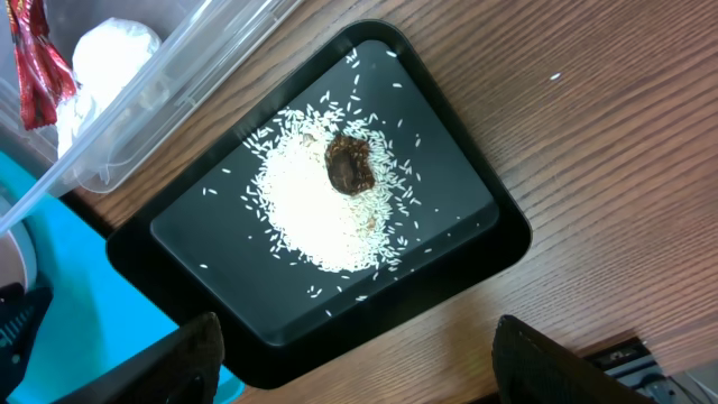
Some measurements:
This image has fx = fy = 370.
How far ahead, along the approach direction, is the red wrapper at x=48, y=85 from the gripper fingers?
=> 0.172 metres.
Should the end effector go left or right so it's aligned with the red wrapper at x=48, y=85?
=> Left.
